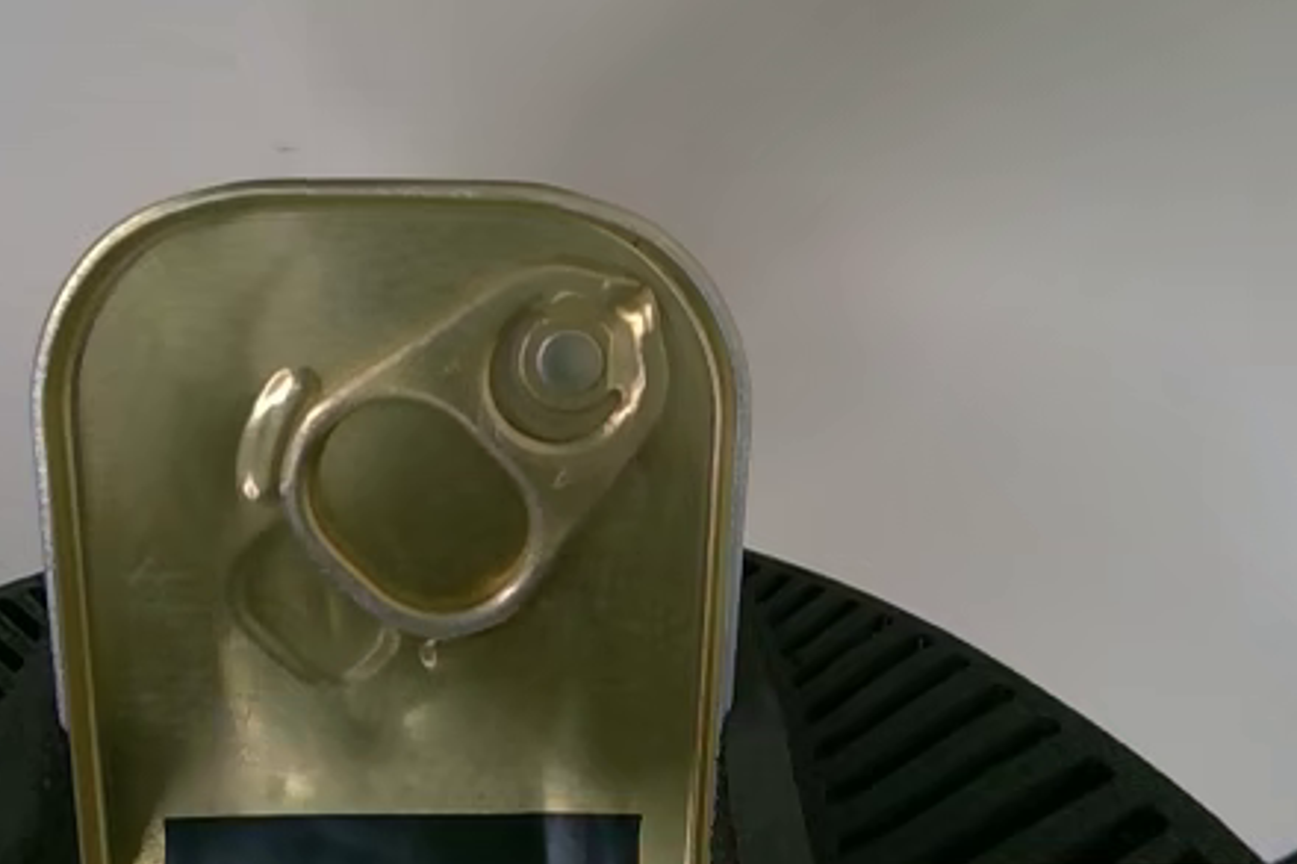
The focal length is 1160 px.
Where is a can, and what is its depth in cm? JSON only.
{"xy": [393, 446], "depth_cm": 9.0}
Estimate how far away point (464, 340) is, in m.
0.09
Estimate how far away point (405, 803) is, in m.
0.09
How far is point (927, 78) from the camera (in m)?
0.20
